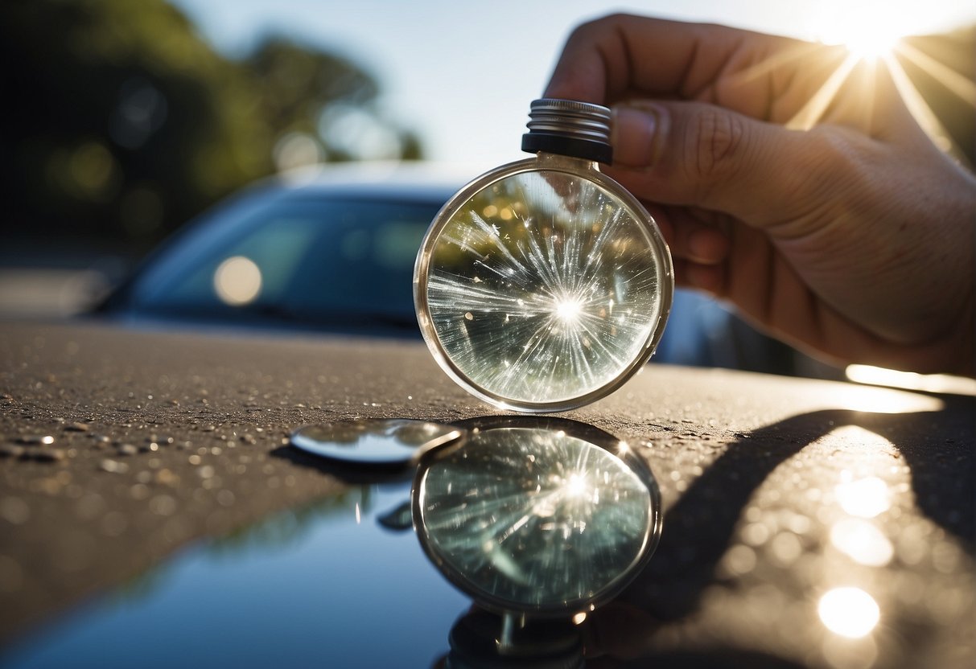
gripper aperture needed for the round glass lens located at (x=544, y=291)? ~2.4 inches
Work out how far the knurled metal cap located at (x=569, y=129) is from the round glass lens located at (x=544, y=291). ~1.6 inches
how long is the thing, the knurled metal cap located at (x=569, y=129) ~0.8 inches
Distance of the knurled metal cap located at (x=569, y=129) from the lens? ~11.9 inches
